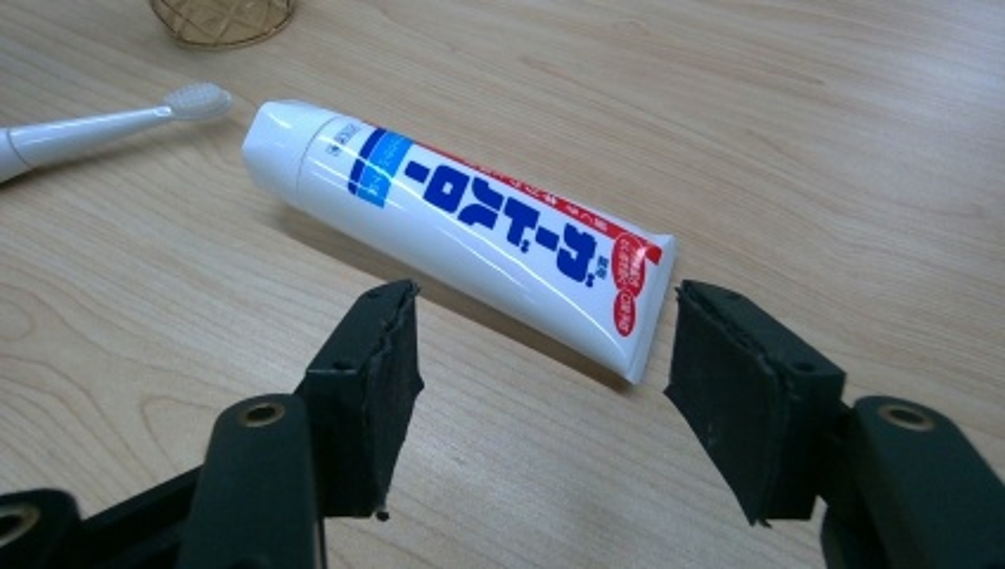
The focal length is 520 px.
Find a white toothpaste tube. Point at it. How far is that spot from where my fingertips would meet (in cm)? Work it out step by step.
Where the fingertips would meet: pixel (542, 314), depth: about 11.2 cm
White toothpaste tube: pixel (553, 261), depth: about 16.5 cm
Ahead = object depth - fingertip depth = 16.5 - 11.2 = 5.3 cm
Right of the fingertips: about 0.8 cm
Down from the fingertips: about -1.4 cm
Total distance = sqrt(ahead^2 + right^2 + down^2) = sqrt(5.3^2 + 0.8^2 + (-1.4)^2) = 5.5 cm
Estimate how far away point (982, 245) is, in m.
0.200
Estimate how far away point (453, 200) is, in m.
0.168
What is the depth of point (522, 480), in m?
0.149
